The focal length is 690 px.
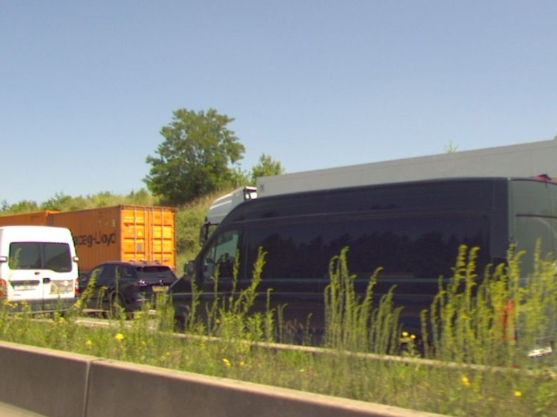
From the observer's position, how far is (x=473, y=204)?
717 centimetres

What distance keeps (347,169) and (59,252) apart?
7.62 metres

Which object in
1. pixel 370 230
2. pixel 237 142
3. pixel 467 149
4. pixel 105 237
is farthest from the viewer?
pixel 237 142

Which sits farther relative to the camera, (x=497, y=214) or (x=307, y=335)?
(x=307, y=335)

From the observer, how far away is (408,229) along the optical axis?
765 cm

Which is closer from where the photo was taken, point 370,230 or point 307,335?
point 370,230

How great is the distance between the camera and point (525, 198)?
6.71 m

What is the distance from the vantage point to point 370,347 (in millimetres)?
7913

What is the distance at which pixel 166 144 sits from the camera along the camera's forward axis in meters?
58.2

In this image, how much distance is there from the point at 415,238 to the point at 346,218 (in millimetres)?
1037

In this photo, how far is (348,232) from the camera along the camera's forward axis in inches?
328

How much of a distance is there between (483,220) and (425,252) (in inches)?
28.4

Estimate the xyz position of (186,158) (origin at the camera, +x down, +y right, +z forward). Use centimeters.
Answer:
(-382, -708, 5594)

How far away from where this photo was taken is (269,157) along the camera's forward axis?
4953cm

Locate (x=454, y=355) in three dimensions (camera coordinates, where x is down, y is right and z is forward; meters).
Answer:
(1.52, 1.90, 7.18)

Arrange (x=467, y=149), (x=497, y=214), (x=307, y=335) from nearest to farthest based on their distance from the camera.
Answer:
(x=497, y=214) < (x=307, y=335) < (x=467, y=149)

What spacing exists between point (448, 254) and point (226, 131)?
53.7 m

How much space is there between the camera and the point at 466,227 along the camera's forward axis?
713 cm

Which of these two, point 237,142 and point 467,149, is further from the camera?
point 237,142

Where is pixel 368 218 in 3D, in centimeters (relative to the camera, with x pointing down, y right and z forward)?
(11, 107, 808)

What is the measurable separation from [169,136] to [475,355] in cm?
5086

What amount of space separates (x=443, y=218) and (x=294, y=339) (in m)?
2.62

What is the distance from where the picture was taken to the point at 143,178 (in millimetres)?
56991
